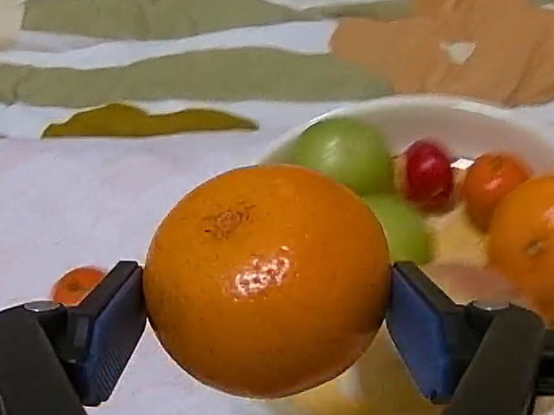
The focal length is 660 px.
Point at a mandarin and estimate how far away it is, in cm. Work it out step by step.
Pixel: (268, 267)
Opposite edges: (143, 281), (389, 281)
Size in pixels = 389 - 143 = 246 px
True size: about 5.0 cm
Depth = focal length * true size / size in pixels = 660 * 5.0 / 246 = 13.4 cm
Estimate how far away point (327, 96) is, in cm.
66.9
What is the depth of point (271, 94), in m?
0.685
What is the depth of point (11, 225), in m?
0.372
